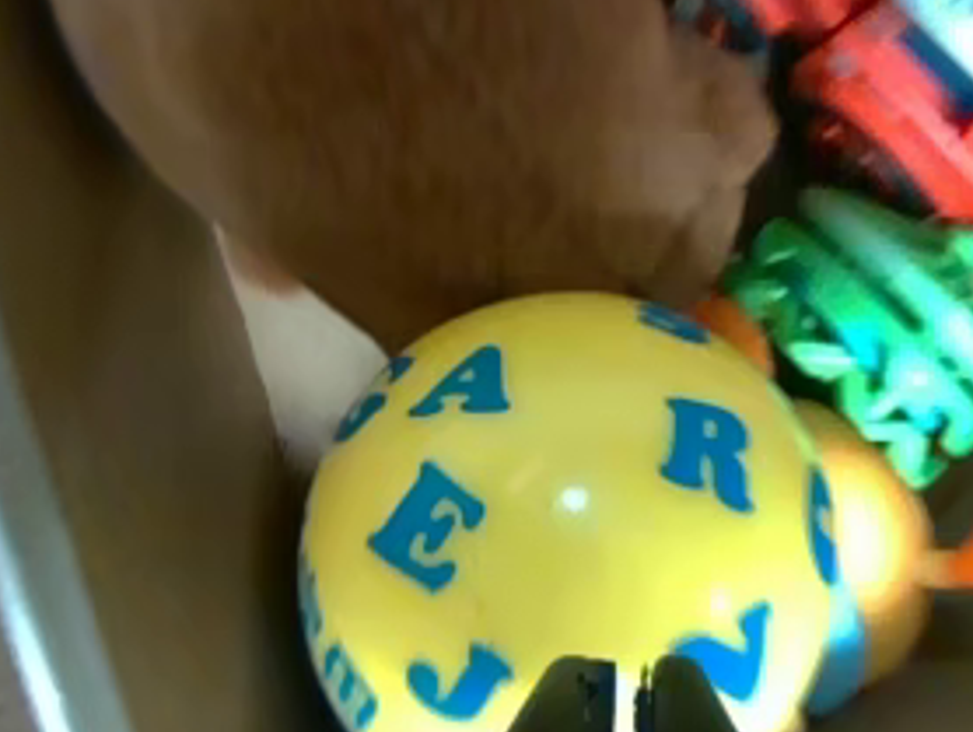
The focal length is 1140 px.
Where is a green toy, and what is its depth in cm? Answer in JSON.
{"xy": [859, 285], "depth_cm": 17.3}
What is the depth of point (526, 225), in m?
0.145
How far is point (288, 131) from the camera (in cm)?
13.9
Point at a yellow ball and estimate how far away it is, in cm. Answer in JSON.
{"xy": [565, 502], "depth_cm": 12.2}
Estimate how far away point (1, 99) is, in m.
0.137
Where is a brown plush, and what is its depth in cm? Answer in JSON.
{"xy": [393, 68], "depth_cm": 13.6}
